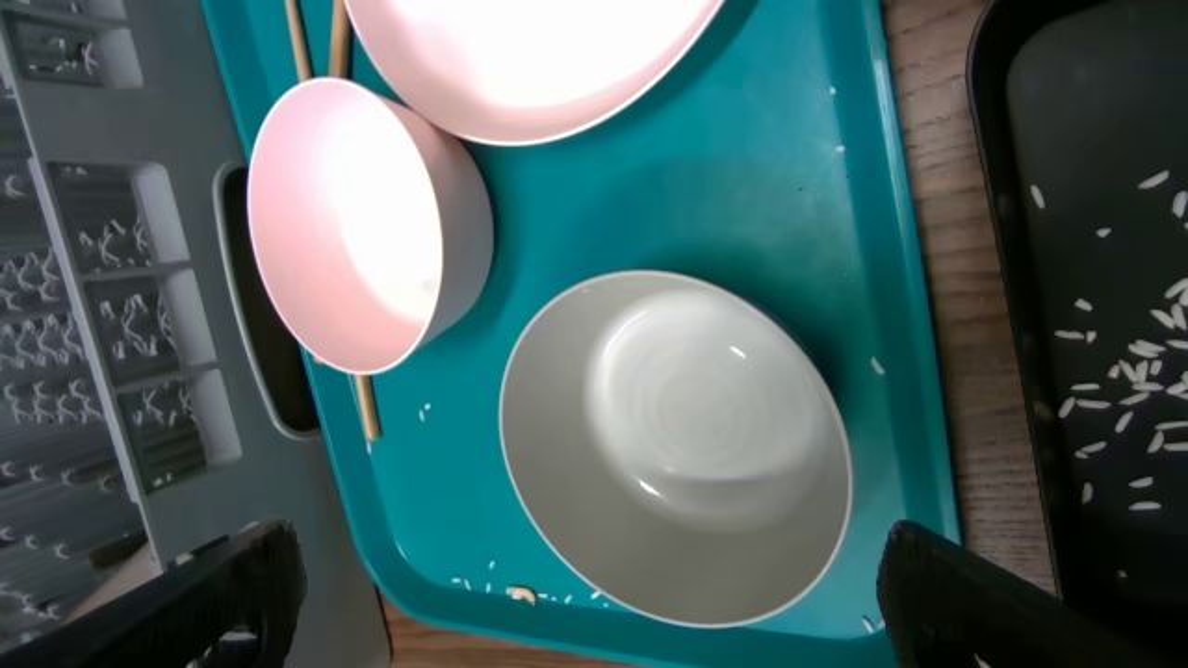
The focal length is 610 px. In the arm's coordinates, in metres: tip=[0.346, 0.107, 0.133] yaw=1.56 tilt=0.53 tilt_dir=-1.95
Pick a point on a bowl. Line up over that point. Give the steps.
Bowl: pixel (674, 433)
Spot straight below the gripper: (776, 352)
Offset right in the image ≈ -0.036 m
Offset up in the image ≈ -0.038 m
Image right, in the arm's axes = (cos(yaw), sin(yaw)) = (cos(1.56), sin(1.56)) = (0.011, 1.000)
Image up, in the arm's axes = (-sin(yaw), cos(yaw)) = (-1.000, 0.011)
Move = offset right × image right + offset up × image up = -0.036 × (0.011, 1.000) + (-0.038) × (-1.000, 0.011) = (0.038, -0.036) m
Target = tip + move = (0.346, 0.107) + (0.038, -0.036) = (0.384, 0.071) m
Distance to move = √(0.038² + (-0.036)²) = 0.052 m
Lined up already (within 0.02 m)? 0.052 ≥ 0.02, so no
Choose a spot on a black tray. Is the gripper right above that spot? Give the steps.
Black tray: pixel (1096, 132)
Spot straight below the gripper: (776, 352)
Offset right in the image ≈ 0.077 m
Offset up in the image ≈ 0.070 m
Image right, in the arm's axes = (cos(yaw), sin(yaw)) = (cos(1.56), sin(1.56)) = (0.011, 1.000)
Image up, in the arm's axes = (-sin(yaw), cos(yaw)) = (-1.000, 0.011)
Move = offset right × image right + offset up × image up = 0.077 × (0.011, 1.000) + 0.070 × (-1.000, 0.011) = (-0.069, 0.078) m
Target = tip + move = (0.346, 0.107) + (-0.069, 0.078) = (0.277, 0.185) m
Distance to move = √((-0.069)² + 0.078²) = 0.104 m
Lined up (within 0.02 m)? 0.104 ≥ 0.02, so no
